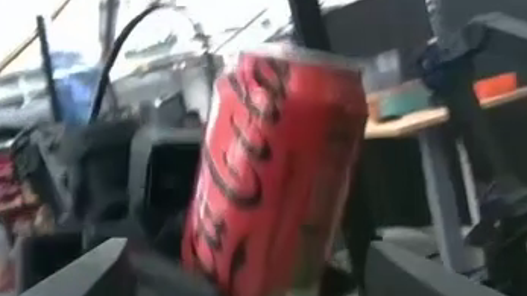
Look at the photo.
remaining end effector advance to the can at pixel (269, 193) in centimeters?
7.1 centimeters
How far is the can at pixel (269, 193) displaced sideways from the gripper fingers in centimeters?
1.3 centimeters right
